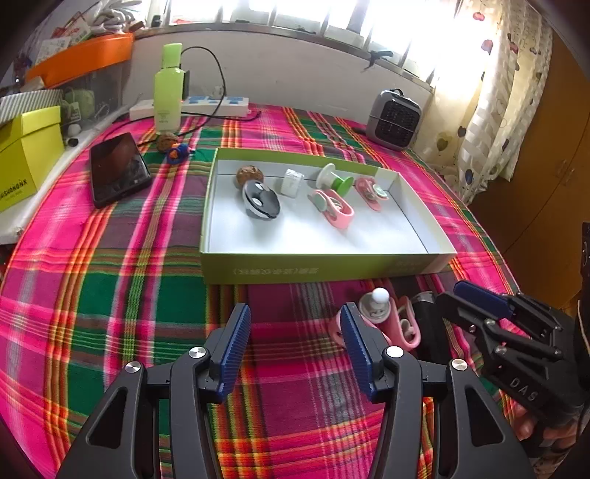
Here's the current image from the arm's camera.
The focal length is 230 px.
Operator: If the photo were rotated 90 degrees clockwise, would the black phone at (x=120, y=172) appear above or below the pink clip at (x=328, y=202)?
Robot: above
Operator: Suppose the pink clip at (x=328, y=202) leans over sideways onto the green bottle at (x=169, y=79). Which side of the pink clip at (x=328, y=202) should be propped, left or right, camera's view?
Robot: left
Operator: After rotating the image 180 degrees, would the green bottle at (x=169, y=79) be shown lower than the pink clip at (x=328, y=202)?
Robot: yes
